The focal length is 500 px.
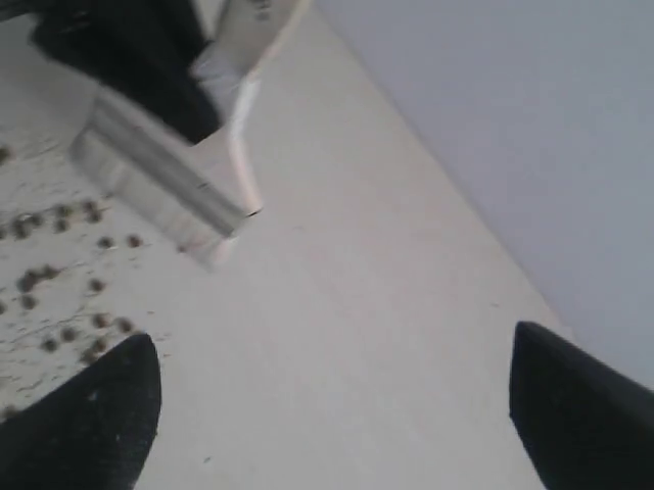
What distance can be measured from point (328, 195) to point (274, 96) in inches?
4.53

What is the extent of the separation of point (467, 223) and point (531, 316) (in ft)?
0.359

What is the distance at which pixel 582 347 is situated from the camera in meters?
0.492

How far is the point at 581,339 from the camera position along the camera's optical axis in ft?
1.604

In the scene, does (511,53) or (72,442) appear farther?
(511,53)

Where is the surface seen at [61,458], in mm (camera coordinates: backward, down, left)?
(-81, 37, 42)

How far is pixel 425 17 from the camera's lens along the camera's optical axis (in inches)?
18.66

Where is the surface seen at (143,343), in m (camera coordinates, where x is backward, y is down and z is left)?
(-0.113, 0.027, 0.041)

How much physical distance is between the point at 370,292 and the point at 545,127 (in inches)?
7.99

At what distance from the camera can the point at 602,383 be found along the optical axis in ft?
0.289

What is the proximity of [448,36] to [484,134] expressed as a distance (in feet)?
0.315

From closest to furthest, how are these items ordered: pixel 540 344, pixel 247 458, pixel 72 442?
pixel 72 442 → pixel 540 344 → pixel 247 458

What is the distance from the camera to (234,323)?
0.373 metres

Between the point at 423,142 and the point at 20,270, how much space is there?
0.388m

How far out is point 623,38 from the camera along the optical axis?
354 millimetres

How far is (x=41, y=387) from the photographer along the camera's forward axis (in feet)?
1.017

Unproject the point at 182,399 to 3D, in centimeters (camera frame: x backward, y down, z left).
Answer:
(-33.6, 11.6, 9.5)

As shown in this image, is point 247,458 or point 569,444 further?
point 247,458

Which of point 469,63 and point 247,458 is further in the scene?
point 469,63

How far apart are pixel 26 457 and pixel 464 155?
1.583ft

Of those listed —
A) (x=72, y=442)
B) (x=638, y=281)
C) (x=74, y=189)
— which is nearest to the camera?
(x=72, y=442)

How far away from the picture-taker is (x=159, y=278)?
1.204 feet

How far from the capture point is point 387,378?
402 mm
